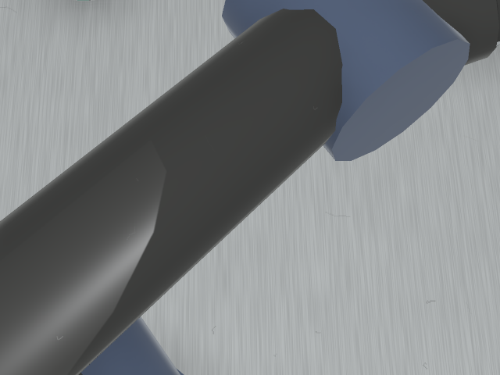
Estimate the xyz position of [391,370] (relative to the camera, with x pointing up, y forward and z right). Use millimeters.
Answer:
(-124, 621, 96)

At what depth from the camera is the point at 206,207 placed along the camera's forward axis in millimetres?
379

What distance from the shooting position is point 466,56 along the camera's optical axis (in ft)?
1.52

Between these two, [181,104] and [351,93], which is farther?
[351,93]

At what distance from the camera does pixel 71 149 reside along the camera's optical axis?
685mm

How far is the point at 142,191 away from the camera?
0.36 meters

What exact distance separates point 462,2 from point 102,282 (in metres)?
0.23

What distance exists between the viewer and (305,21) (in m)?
0.43

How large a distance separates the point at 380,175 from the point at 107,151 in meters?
0.34

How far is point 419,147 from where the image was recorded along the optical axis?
688mm

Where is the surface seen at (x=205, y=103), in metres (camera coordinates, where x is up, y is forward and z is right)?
(0.036, 0.393, -0.019)

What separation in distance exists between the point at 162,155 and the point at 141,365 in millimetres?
99

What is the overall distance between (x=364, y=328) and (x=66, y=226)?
33.0 cm

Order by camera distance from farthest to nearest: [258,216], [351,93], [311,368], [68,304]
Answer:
[258,216]
[311,368]
[351,93]
[68,304]

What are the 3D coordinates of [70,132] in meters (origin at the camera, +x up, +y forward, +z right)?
(0.042, 0.691, -0.135)

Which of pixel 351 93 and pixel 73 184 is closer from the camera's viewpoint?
pixel 73 184

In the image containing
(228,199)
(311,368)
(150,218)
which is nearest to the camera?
(150,218)

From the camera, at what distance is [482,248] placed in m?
0.66

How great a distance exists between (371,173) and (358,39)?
0.27m

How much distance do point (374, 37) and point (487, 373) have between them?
0.976ft

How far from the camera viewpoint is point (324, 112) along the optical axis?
0.42m

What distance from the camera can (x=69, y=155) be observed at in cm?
68.3

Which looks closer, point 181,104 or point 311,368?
point 181,104
